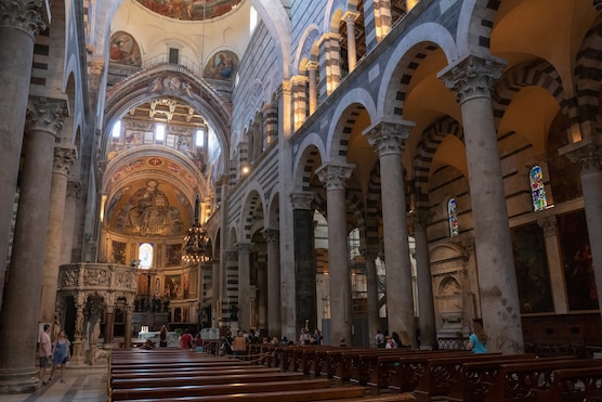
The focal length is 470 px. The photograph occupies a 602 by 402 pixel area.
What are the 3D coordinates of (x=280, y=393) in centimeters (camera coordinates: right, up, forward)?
(-13, -122, 294)

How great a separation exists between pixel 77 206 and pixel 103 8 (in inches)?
284

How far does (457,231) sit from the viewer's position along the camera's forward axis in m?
18.1

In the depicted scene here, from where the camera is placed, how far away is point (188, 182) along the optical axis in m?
39.1

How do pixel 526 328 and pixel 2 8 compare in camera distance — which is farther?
pixel 526 328

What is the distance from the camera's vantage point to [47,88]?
8640 millimetres

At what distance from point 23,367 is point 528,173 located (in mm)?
14680

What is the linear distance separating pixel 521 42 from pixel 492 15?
3.89 metres

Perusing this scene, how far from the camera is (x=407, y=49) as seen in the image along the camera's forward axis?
10374 millimetres

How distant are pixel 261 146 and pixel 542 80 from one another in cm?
1197

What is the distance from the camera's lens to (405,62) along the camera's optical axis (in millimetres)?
10660

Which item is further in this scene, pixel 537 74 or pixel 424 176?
pixel 424 176

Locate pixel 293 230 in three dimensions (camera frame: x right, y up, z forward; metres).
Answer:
(-0.25, -1.01, 16.06)

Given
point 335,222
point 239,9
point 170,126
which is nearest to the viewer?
point 335,222

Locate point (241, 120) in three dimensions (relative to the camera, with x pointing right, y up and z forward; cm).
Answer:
(-323, 437, 2554)

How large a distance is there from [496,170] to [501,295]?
2.03 meters

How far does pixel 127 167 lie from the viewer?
121ft

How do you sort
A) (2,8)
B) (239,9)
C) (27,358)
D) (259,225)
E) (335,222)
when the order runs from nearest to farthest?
(2,8)
(27,358)
(335,222)
(259,225)
(239,9)

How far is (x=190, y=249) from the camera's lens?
2373 centimetres

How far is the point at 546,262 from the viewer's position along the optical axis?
14.1 meters

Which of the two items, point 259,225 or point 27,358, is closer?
point 27,358

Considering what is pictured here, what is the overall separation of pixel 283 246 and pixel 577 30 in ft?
34.0

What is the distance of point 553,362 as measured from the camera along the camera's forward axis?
4225 mm
